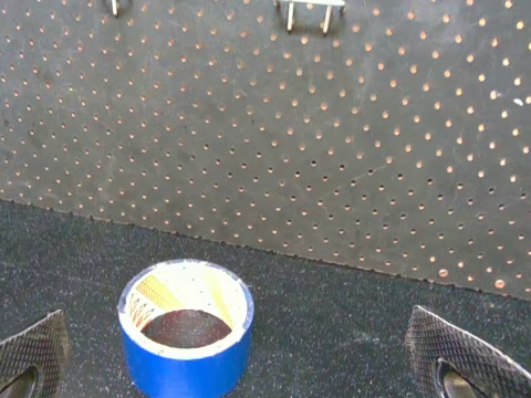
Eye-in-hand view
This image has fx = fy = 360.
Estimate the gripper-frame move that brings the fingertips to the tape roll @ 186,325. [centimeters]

It's 4 centimeters left, 15 centimeters down and 13 centimeters forward in the gripper's frame.

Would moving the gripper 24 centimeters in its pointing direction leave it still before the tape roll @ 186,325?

No.

